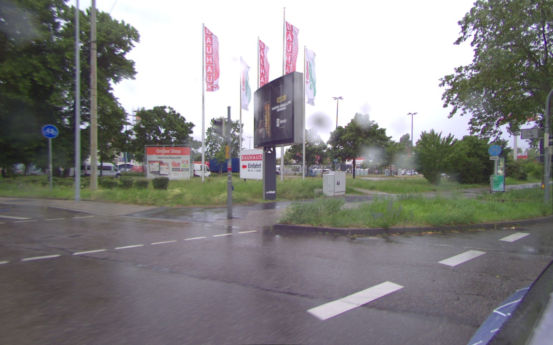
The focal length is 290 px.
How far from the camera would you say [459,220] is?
781 cm

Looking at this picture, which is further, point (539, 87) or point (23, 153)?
point (23, 153)

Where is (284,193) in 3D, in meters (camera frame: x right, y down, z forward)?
(0.61, 1.21, 14.69)

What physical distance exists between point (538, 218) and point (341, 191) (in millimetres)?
8261

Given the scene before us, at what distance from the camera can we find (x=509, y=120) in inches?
817

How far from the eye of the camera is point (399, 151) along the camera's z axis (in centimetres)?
5725

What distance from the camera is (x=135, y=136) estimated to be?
34762 mm

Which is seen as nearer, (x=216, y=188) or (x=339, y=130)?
(x=216, y=188)

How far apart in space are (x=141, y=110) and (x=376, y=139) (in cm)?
2571

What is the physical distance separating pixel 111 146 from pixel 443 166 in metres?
38.4

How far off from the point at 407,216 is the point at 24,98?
40.7 meters

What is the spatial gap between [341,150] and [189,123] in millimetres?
19051

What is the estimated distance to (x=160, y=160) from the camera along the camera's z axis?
23049 mm

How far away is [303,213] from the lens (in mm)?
8048

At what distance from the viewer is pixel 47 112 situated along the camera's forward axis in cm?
2857

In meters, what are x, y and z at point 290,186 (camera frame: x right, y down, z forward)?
(0.97, 0.88, 15.37)

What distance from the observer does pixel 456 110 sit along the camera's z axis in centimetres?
1868

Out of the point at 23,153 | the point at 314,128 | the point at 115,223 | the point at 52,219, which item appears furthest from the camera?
the point at 314,128

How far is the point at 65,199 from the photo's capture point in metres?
12.1

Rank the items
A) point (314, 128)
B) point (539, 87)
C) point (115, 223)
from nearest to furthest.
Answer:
point (115, 223), point (539, 87), point (314, 128)

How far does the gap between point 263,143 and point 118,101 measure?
26399 millimetres

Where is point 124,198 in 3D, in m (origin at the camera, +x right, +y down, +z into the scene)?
(-6.16, 1.16, 11.90)

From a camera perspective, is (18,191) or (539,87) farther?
(539,87)
